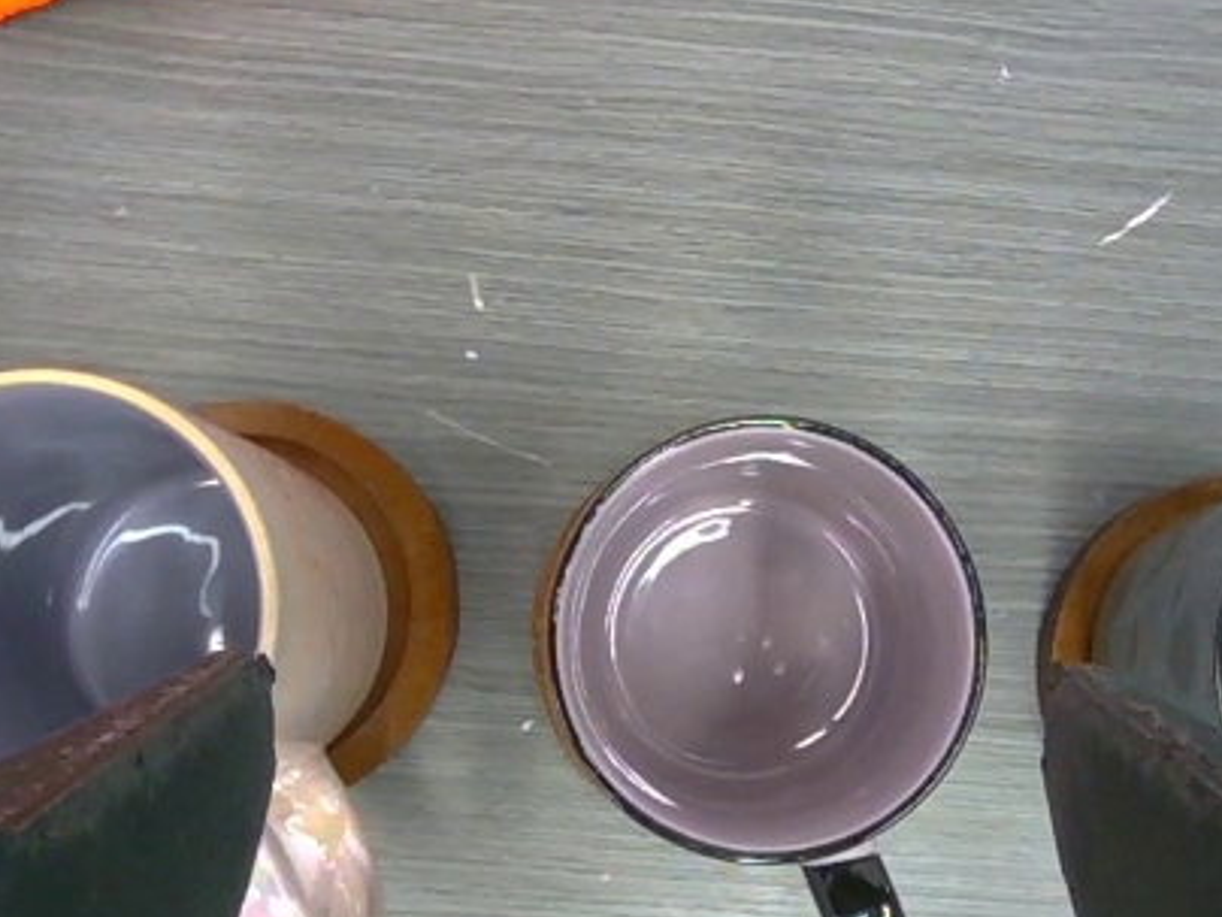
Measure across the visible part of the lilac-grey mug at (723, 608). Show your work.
Actual size ≈ 9.0 cm
Edges: (584, 504), (941, 773)
Size in the image = √((941 - 584)² + (773 - 504)²) = 447 px
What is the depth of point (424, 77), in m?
0.365
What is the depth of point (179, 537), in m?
0.340
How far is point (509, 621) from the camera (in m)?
0.353
